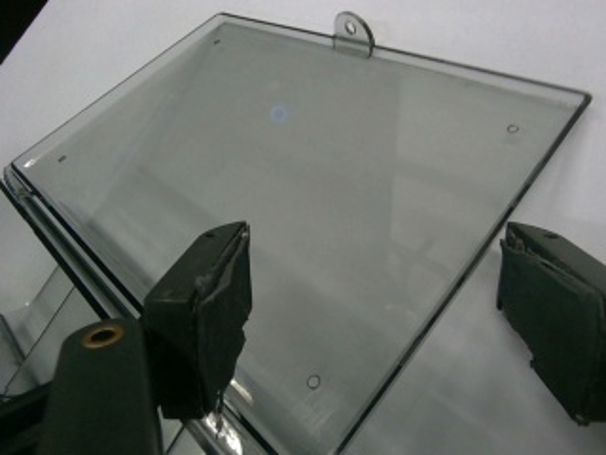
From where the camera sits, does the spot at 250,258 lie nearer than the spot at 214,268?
No.
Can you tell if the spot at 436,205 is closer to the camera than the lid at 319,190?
Yes.
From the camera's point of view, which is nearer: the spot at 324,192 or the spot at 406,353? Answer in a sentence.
That's the spot at 406,353.
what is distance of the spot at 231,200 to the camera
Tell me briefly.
170 millimeters from the camera.
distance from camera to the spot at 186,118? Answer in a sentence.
The spot at 186,118 sits about 205 millimeters away.
